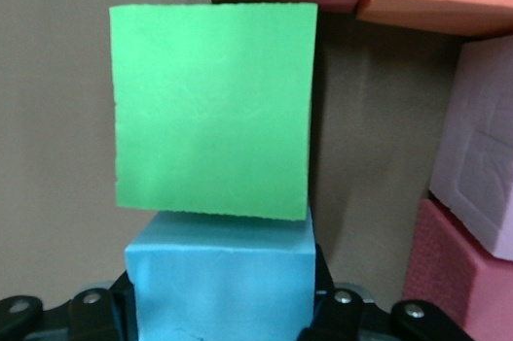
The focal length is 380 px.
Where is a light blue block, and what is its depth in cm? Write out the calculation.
Position in the image: (224, 283)
Endpoints: (134, 286), (313, 286)
Span in pixels = 313 - 134 = 179 px
True span ≈ 5.7 cm
Depth = focal length · true span / span in pixels = 380 · 5.7 / 179 = 12.1 cm
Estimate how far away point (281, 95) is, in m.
0.103
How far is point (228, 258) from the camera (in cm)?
11.5
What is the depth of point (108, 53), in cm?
17.1
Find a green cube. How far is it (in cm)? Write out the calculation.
Position in the image: (212, 79)
Endpoints: (213, 5), (213, 213)
Span in pixels = 213 - 5 = 208 px
True span ≈ 5.9 cm
Depth = focal length · true span / span in pixels = 380 · 5.9 / 208 = 10.8 cm
